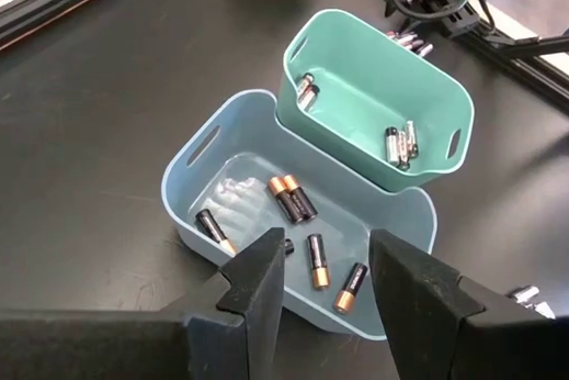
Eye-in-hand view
Scanning sideways across the image, starting from which edge, left or right, would the blue bin seen at column 188, row 188 turn up sooner?

left

Would the blue bin seen at column 188, row 188 be on the left or right hand side of a person looking over the camera's shoulder?

left

